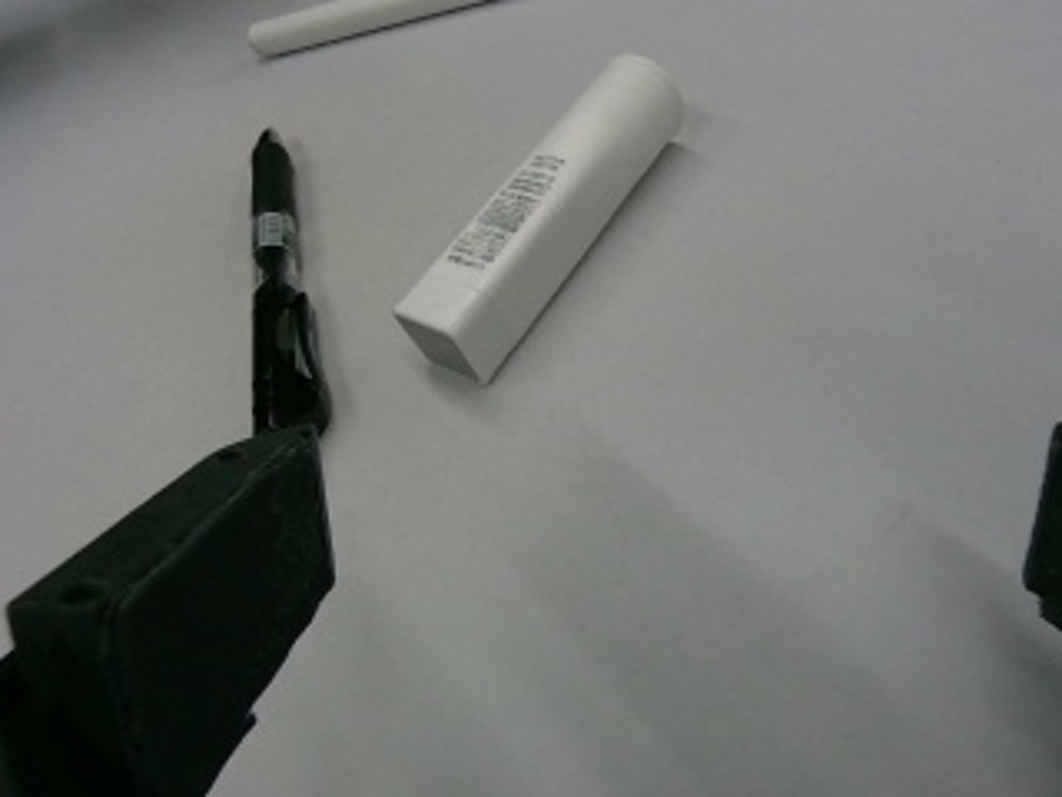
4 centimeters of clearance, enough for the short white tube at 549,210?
yes
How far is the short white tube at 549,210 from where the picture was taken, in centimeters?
It's 15.8 centimeters away.
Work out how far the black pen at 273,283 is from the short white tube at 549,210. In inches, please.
About 3.1 inches, straight-line.
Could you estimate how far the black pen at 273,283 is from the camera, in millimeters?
Roughly 185 millimeters from the viewpoint.
